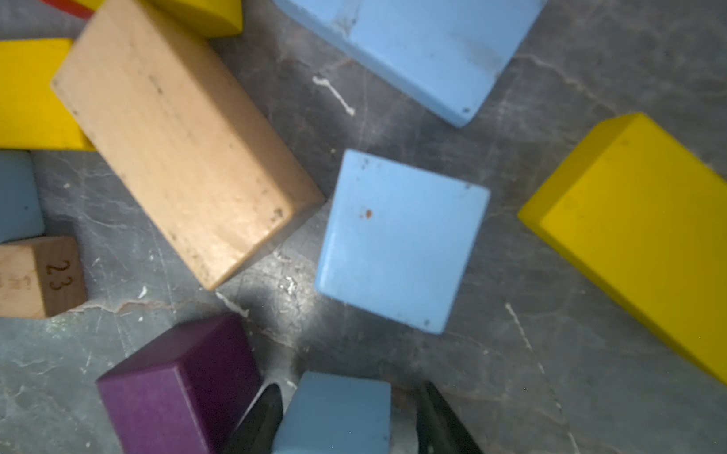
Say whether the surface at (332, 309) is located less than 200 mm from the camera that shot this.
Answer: Yes.
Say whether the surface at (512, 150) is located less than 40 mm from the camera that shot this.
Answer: No.
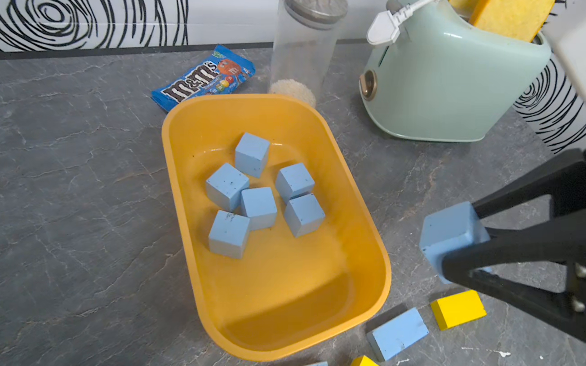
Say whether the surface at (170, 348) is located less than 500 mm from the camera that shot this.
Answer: Yes.
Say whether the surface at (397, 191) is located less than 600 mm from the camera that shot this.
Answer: Yes.
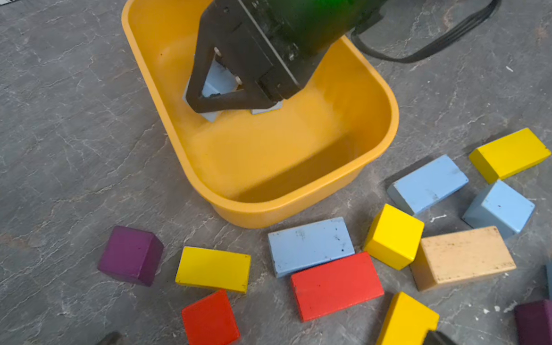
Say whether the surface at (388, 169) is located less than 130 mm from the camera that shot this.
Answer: No.
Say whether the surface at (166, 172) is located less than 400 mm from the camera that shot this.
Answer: Yes.
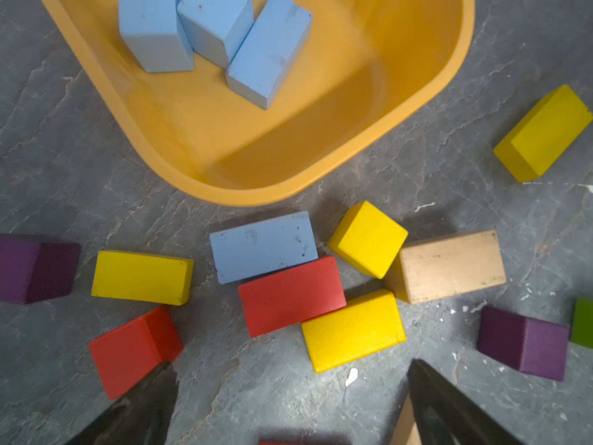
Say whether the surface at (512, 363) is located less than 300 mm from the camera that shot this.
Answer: Yes.
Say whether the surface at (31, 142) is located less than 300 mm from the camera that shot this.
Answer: Yes.
